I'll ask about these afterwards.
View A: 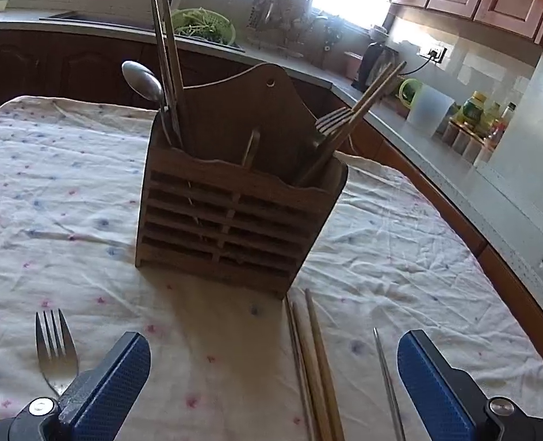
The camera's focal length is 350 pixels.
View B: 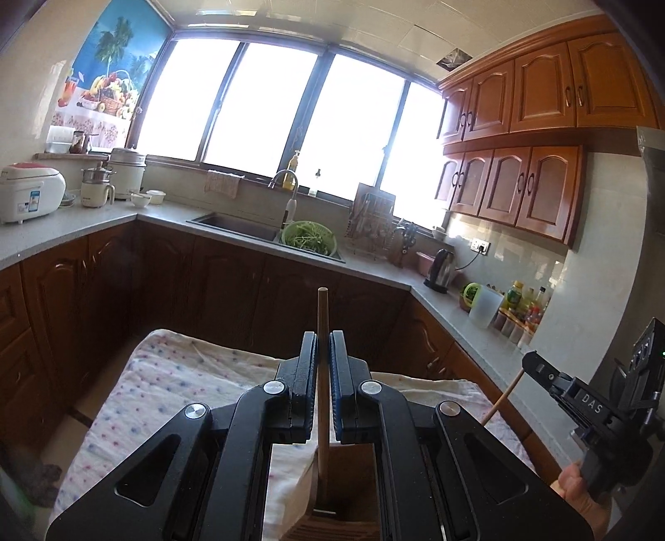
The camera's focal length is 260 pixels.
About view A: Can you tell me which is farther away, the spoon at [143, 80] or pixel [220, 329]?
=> pixel [220, 329]
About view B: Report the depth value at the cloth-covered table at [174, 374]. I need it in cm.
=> 35.7
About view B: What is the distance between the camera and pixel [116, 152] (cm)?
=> 103.0
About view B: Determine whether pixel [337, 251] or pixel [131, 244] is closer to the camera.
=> pixel [131, 244]
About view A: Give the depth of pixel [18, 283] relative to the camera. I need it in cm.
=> 22.8
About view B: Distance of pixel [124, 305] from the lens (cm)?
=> 106.2
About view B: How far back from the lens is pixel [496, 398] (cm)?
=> 53.5
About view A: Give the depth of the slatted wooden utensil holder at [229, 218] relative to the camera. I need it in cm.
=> 27.5
